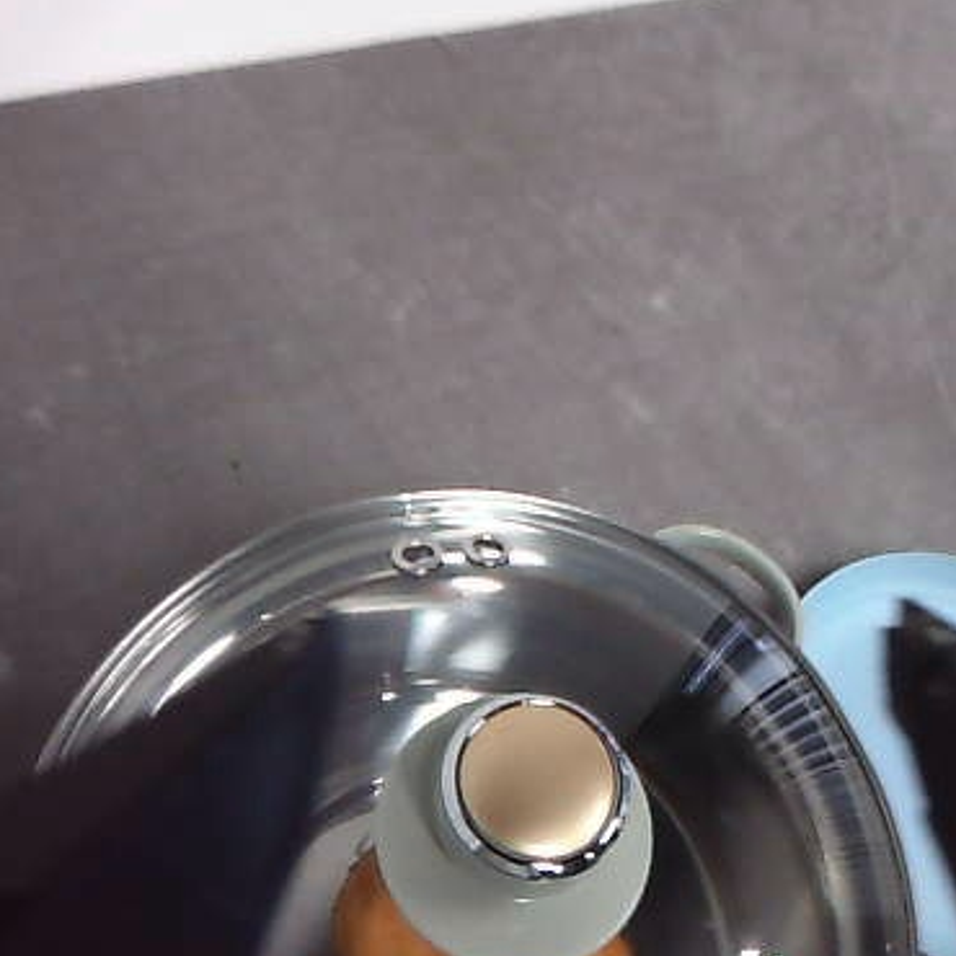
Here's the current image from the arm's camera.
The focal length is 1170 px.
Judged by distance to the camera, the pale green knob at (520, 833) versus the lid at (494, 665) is closer.
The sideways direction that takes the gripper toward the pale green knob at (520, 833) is left.
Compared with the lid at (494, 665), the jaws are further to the right in the image.
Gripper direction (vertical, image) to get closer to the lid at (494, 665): down.
